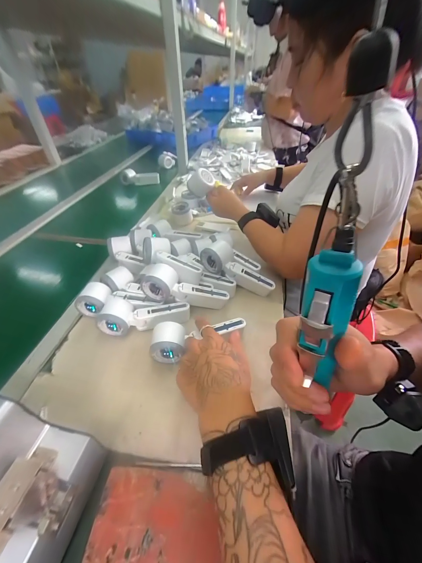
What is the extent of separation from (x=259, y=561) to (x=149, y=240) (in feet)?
1.563

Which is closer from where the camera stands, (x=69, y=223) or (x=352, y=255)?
(x=352, y=255)

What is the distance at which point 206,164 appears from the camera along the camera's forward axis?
1029mm

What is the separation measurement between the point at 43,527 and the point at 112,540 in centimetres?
6.5

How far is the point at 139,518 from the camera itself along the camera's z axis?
0.781ft

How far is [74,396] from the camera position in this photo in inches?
14.35

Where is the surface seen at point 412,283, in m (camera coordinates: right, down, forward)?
(1.117, 0.012, 1.299)

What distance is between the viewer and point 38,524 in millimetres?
208

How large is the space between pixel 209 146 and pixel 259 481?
5.313 ft

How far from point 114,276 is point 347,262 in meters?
0.444

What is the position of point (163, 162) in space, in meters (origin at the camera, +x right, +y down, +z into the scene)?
(-0.223, -0.555, 1.097)

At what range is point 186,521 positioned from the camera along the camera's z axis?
0.775 feet

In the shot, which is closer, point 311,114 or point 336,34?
point 336,34

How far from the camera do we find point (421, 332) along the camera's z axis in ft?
1.094

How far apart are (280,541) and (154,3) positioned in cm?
117.1

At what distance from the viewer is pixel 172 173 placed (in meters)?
1.145

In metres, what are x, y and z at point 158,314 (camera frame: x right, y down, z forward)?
(-0.096, 0.061, 0.430)

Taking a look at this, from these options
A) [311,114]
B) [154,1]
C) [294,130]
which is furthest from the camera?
[294,130]

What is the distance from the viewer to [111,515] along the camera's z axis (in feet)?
0.785

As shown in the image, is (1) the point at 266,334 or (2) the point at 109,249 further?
(2) the point at 109,249

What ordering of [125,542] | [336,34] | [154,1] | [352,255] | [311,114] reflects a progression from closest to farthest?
1. [352,255]
2. [125,542]
3. [336,34]
4. [311,114]
5. [154,1]

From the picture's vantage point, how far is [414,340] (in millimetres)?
319

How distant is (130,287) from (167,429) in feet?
0.865
